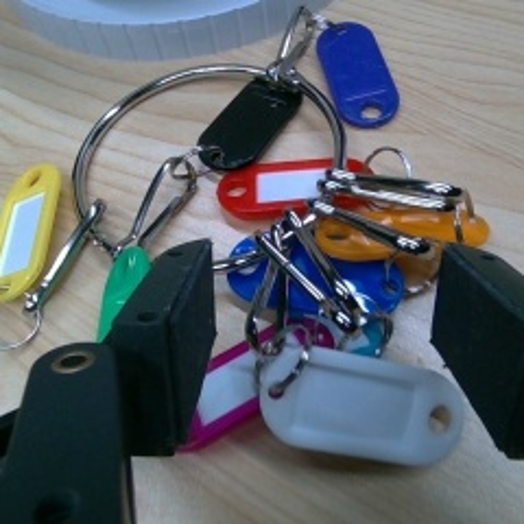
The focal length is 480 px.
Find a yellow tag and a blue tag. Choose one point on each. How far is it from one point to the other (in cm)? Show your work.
Yellow tag: pixel (16, 260), depth ≈ 13.3 cm
Blue tag: pixel (356, 70), depth ≈ 16.5 cm
Gap in the image plane ≈ 12.0 cm
Depth gap = 16.5 − 13.3 = 3.2 cm
Distance = √(gap in the image plane² + depth gap²) = √(12.0² + 3.2²) = 12.4 cm
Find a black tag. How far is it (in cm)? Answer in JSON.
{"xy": [234, 140], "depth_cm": 15.5}
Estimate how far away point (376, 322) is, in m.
0.118
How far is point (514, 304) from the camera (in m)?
0.072
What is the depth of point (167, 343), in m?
0.069
